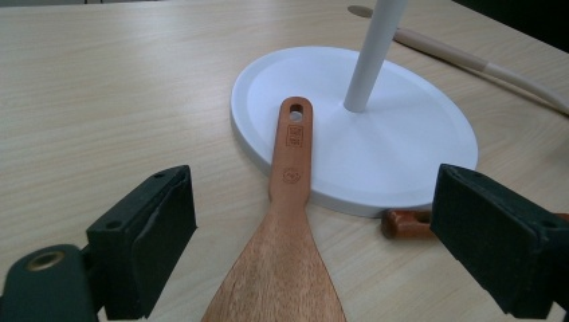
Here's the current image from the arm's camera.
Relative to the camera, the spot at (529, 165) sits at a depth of 0.247 m.
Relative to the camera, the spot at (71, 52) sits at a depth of 0.268 m.
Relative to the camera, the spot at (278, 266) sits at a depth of 0.144 m.
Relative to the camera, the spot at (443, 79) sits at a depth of 0.333 m.
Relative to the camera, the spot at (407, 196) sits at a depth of 0.189 m.
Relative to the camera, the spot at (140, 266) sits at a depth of 0.065 m.
